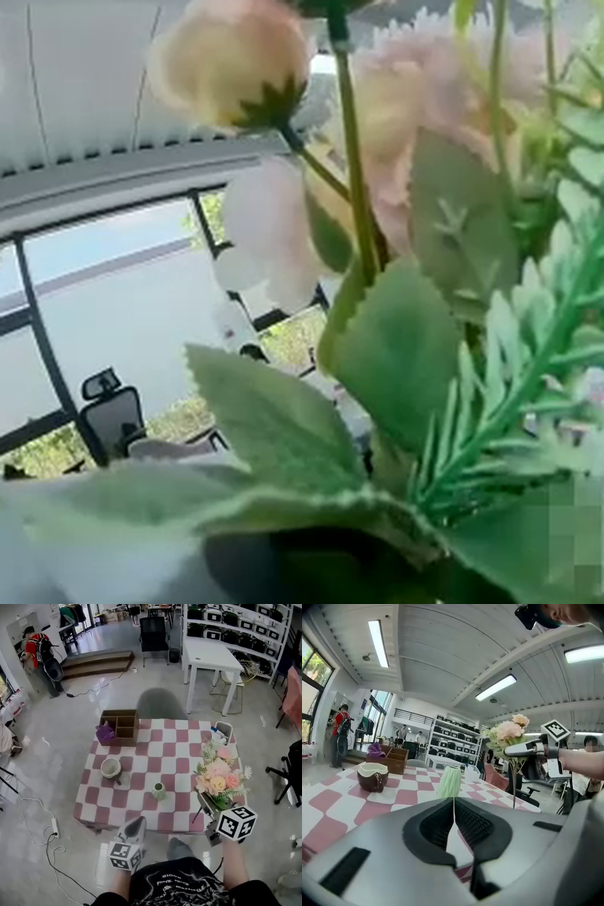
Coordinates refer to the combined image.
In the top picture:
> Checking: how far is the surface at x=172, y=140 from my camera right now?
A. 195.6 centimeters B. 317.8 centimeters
B. 317.8 centimeters
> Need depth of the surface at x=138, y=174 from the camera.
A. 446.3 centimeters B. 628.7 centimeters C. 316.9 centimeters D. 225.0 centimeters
C. 316.9 centimeters
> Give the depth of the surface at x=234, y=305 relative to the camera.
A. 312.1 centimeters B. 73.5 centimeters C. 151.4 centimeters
A. 312.1 centimeters
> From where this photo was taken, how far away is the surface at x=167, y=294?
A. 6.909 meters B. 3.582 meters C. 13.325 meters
B. 3.582 meters
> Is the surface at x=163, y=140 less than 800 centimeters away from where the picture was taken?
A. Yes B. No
A. Yes
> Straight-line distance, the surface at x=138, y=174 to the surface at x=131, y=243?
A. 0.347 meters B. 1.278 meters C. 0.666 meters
C. 0.666 meters
